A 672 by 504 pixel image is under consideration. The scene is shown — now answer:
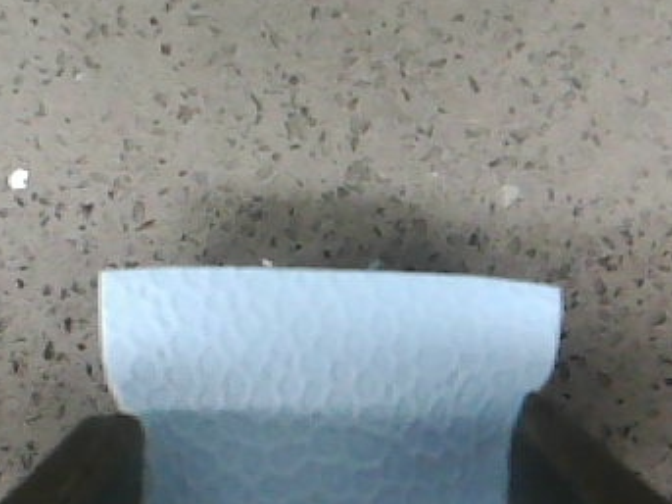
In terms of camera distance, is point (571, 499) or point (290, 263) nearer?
point (571, 499)

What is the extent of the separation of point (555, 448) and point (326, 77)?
10.4 centimetres

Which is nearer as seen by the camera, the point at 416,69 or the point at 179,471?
the point at 179,471

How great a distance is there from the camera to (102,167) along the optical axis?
0.188 m

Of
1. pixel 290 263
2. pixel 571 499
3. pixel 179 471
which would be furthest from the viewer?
pixel 290 263

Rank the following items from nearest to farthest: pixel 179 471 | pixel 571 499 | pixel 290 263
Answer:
pixel 571 499, pixel 179 471, pixel 290 263

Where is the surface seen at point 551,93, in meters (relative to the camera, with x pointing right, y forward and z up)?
(0.043, 0.193, 0.032)

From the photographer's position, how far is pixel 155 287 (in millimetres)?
122

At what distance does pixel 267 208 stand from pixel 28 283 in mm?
48

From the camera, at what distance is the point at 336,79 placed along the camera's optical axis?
0.629 feet

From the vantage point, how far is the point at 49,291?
0.185 meters

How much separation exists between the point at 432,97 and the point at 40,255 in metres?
0.083

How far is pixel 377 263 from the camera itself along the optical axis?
18.7 cm

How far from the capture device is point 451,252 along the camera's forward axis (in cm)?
18.8

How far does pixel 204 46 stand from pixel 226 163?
2.4cm

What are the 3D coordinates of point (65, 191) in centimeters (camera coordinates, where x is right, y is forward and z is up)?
(-5.3, 18.7, 1.2)

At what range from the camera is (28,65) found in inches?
7.50

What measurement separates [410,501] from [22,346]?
94 mm

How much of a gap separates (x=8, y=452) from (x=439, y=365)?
97 millimetres

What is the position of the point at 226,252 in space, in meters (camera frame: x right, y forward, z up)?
(-0.021, 0.187, 0.000)

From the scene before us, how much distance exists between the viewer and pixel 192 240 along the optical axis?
18.7 centimetres

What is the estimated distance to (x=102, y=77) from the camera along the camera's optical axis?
0.191 meters

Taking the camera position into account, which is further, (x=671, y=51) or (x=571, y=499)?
(x=671, y=51)
